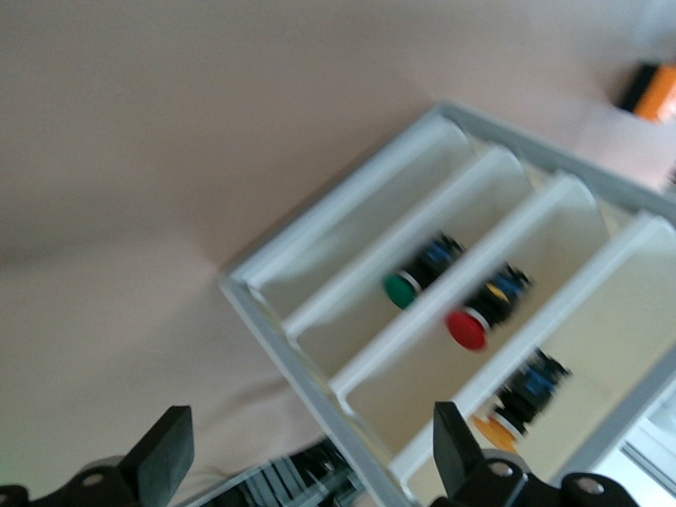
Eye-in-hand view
Is distance camera to the green button at [398, 289] smaller than 50 centimeters? (Y/N)
Y
Where along the depth axis is the drawer at [608, 327], counting from the camera?
37.4 centimeters
pixel [150, 353] further than 75 centimeters from cam
(Y/N)
N
